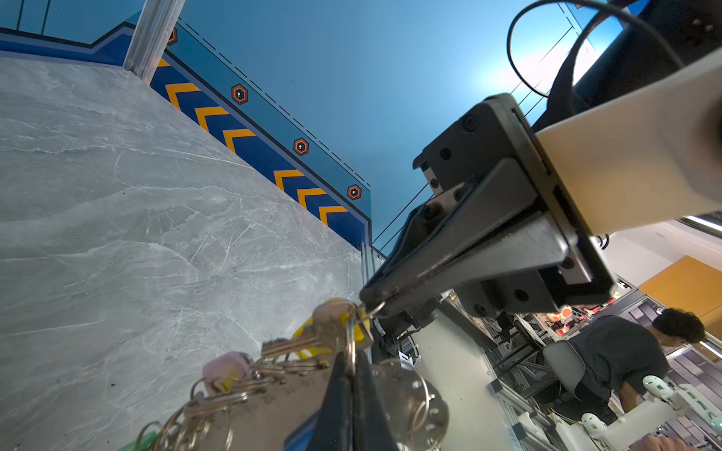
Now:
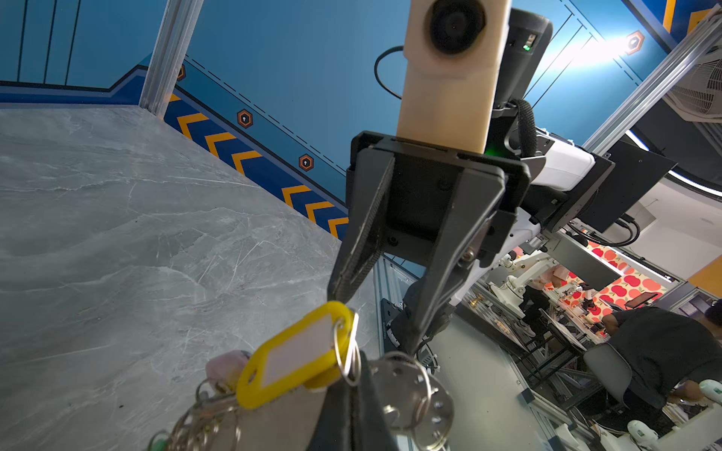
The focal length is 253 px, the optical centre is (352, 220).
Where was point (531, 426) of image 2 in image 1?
[497, 413]
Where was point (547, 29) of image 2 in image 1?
moved
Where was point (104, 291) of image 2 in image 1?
[92, 265]
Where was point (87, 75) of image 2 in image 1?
[67, 27]
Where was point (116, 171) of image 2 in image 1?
[101, 137]
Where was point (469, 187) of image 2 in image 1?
moved
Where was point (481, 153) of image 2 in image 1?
moved
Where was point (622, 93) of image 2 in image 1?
hidden
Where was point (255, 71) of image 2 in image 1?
[253, 45]
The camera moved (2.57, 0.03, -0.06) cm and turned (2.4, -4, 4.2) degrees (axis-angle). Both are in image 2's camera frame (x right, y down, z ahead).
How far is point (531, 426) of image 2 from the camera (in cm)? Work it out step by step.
In image 1: (497, 413)
Lens distortion: small, but non-square pixels can throw off triangulation
Depth by eye ≈ 61.2 cm
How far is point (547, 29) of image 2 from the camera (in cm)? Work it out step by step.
In image 1: it moved, so can't triangulate
Depth by eye ≈ 16.3 cm
